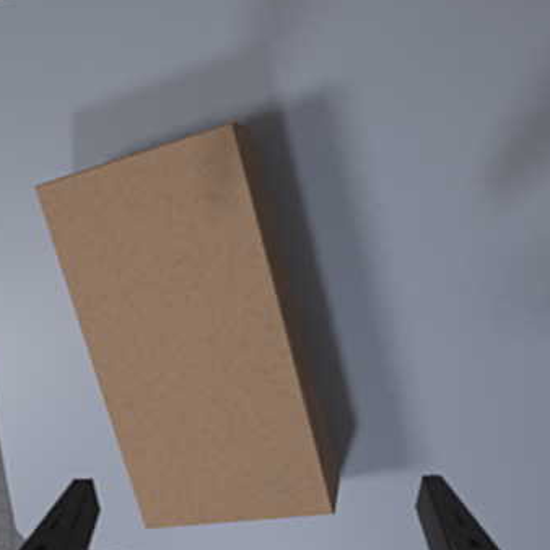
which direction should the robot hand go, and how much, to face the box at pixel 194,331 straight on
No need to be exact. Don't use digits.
left two centimetres, up one centimetre

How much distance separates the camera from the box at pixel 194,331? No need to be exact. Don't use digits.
eighteen centimetres

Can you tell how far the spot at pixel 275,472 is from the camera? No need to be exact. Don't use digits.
nineteen centimetres

